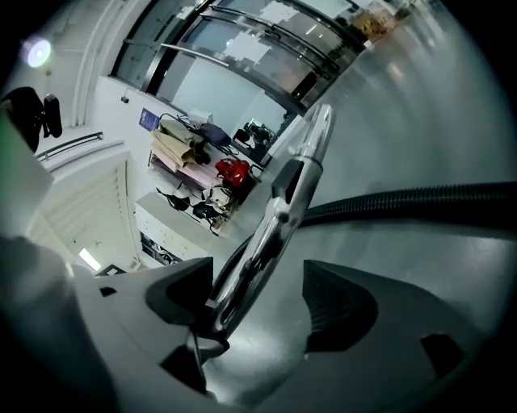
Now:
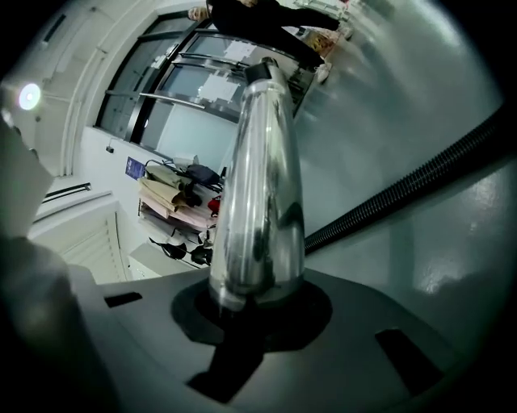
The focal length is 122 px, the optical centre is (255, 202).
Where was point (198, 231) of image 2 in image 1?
[202, 188]
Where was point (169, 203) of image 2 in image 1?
[178, 158]
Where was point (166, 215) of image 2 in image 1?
[174, 169]
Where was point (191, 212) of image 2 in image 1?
[199, 169]
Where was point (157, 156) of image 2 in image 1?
[173, 109]
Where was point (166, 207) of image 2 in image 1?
[176, 162]
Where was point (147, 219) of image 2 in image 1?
[156, 170]
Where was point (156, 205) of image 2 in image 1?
[166, 158]
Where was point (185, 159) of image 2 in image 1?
[200, 117]
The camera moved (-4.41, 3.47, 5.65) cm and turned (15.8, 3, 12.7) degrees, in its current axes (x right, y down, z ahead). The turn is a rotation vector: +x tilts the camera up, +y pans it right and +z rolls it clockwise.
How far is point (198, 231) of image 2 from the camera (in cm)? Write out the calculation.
Same point in image 1: (202, 188)
Lens distortion: small
Without the rotation = (202, 188) rotated by (-15.8, -3, -12.7) degrees = (195, 235)
Shift in y = 235 - 231 = 4 px, too small to triangulate
Estimated depth ≈ 146.1 cm
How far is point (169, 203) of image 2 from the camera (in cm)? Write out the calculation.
Same point in image 1: (178, 158)
Lens distortion: too large to triangulate
Estimated depth ≈ 101.7 cm
